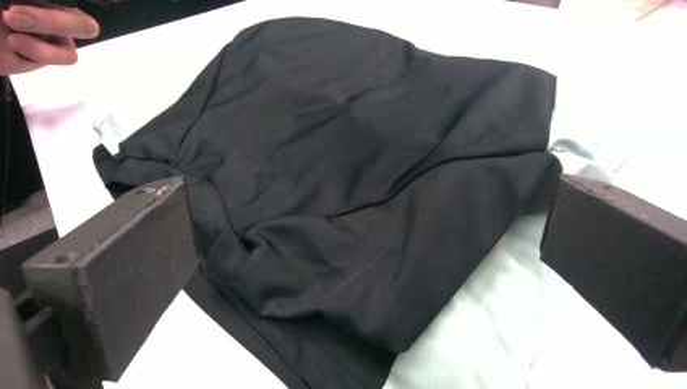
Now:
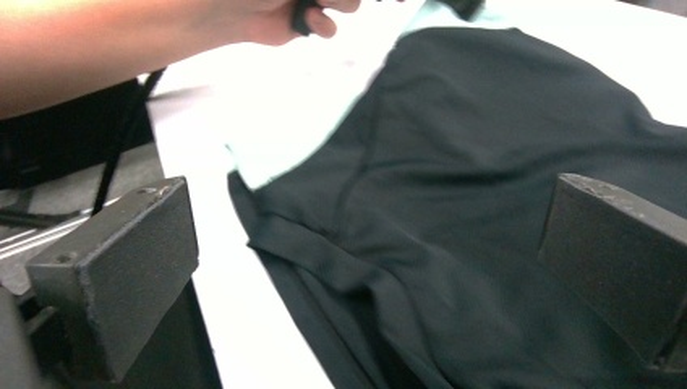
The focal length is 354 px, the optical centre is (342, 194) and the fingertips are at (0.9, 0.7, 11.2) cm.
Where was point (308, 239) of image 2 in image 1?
[153, 168]
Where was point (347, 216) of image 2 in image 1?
[187, 147]
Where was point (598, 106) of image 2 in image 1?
[384, 50]
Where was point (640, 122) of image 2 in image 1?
[412, 54]
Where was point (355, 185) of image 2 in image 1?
[195, 123]
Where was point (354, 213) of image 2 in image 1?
[192, 144]
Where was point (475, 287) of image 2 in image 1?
[273, 183]
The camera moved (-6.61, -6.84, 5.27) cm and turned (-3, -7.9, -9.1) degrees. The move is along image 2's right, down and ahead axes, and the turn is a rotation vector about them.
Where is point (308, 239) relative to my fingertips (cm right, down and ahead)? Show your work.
In image 1: (153, 168)
Lens distortion: small
With the camera's turn undone = (153, 168) rotated by (3, 7.9, 9.1) degrees = (218, 127)
Parallax in y = 127 - 239 = -112 px
Pixels from centre = 127 - 194 = -67 px
Depth = (focal length * move down - pixels from centre * move ahead) / parallax = (354 * (-6.84) - (-67) * 5.27) / (-112) = (-2421.36 - (-353.09)) / (-112) = -2068.27 / (-112) = 18.5 cm
Right of the camera = (x - centre x) * depth / focal length = (308 - 342) * 18.5 / 354 = -1.8 cm
Down from the camera = (y - centre y) * depth / focal length = (239 - 194) * 18.5 / 354 = 2.4 cm
From the fingertips = (right, down, depth) - fingertips = (-1.8, 2.4, 18.5) - (0.9, 0.7, 11.2) = (-2.7, 1.7, 7.3) cm
Between the fingers? no
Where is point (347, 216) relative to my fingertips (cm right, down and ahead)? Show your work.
In image 1: (187, 147)
Lens distortion: small
With the camera's turn undone = (187, 147) rotated by (3, 7.9, 9.1) degrees = (251, 111)
Parallax in y = 111 - 216 = -105 px
Pixels from centre = 111 - 194 = -83 px
Depth = (focal length * move down - pixels from centre * move ahead) / parallax = (354 * (-6.84) - (-83) * 5.27) / (-105) = (-2421.36 - (-437.41)) / (-105) = -1983.95 / (-105) = 18.9 cm
Right of the camera = (x - centre x) * depth / focal length = (347 - 342) * 18.9 / 354 = 0.3 cm
Down from the camera = (y - centre y) * depth / focal length = (216 - 194) * 18.9 / 354 = 1.2 cm
From the fingertips = (right, down, depth) - fingertips = (0.3, 1.2, 18.9) - (0.9, 0.7, 11.2) = (-0.6, 0.5, 7.7) cm
Between the fingers? no
